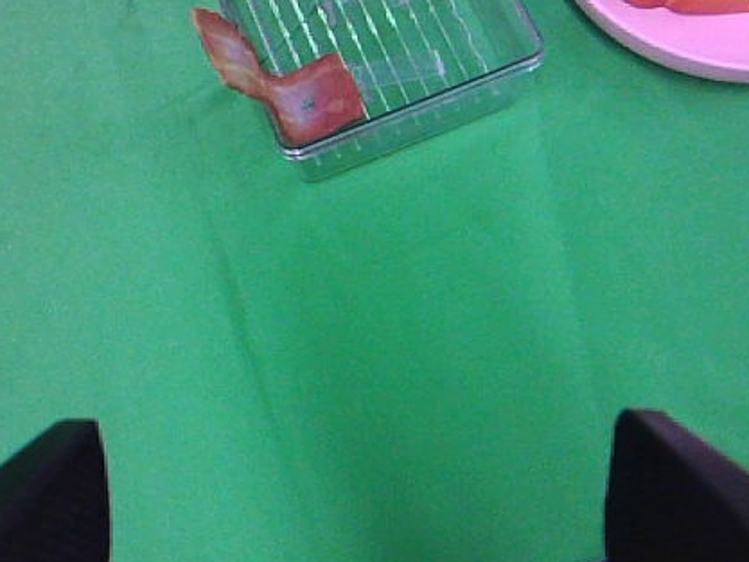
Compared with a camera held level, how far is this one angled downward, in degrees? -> 73
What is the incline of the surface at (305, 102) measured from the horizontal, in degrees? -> 2
